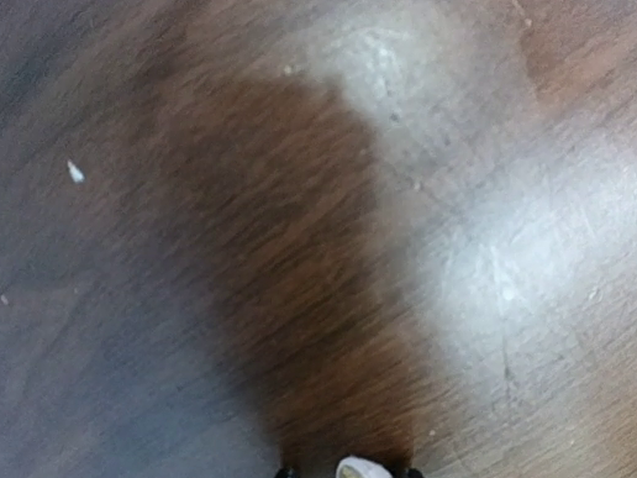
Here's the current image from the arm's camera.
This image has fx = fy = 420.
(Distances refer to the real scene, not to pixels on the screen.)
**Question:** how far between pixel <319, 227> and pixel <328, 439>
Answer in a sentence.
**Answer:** The actual distance between pixel <319, 227> and pixel <328, 439> is close to 4.8 centimeters.

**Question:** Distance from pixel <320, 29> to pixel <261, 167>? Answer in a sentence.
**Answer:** The distance of pixel <261, 167> from pixel <320, 29> is about 2.6 centimeters.

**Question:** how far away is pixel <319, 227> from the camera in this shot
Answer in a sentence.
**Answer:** The image puts pixel <319, 227> at a depth of 7.4 centimeters.

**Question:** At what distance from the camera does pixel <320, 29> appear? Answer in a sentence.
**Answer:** The range from the camera to pixel <320, 29> is 6.5 centimeters.

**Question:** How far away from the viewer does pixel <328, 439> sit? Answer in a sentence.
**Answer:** Pixel <328, 439> is at a depth of 8.6 centimeters.

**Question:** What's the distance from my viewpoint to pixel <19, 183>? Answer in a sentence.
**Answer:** The camera is separated from pixel <19, 183> by 7.2 centimeters.

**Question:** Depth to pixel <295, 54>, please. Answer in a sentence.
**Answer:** Pixel <295, 54> lies at roughly 6.6 centimeters from the camera.

